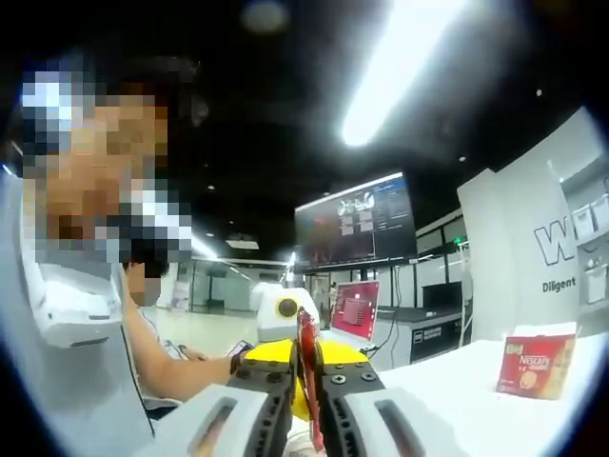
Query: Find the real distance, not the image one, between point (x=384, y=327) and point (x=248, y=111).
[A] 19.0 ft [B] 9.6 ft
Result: B
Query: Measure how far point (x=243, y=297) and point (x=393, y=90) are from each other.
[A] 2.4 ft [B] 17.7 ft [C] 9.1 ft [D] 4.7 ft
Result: B
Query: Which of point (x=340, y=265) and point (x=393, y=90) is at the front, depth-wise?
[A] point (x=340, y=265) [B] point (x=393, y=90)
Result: A
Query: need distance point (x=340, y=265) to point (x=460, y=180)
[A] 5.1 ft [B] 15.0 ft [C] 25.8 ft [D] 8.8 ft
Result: D
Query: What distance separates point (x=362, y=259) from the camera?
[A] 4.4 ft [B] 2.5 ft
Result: B
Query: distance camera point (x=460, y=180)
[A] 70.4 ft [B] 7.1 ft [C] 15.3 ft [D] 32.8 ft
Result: B
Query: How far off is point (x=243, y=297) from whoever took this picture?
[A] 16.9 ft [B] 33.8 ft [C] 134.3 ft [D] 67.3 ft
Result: A
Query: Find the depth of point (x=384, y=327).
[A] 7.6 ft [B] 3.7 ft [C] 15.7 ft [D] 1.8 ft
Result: A
